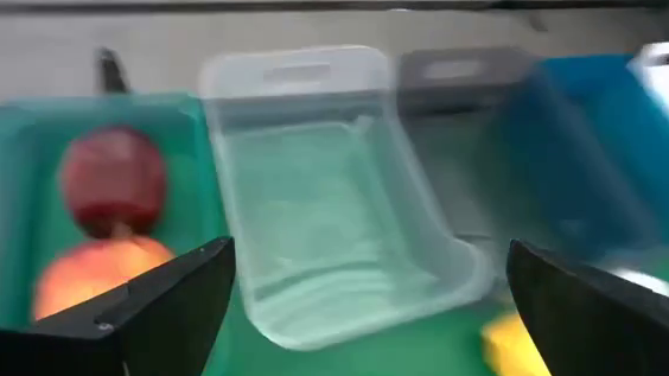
In normalised coordinates running from -1 at the left edge to +1 at the right edge, is the dark red beet at (115, 179)'s horizontal coordinate positive or negative?
negative
For someone facing the lens head-on, which arm, right or left, could reach the dark red beet at (115, 179) without crossing their body?
right
To centre the teal-green basket at (12, 161) in the photo, should the teal-green basket at (12, 161) be slid right or left, as seen from the camera?
right
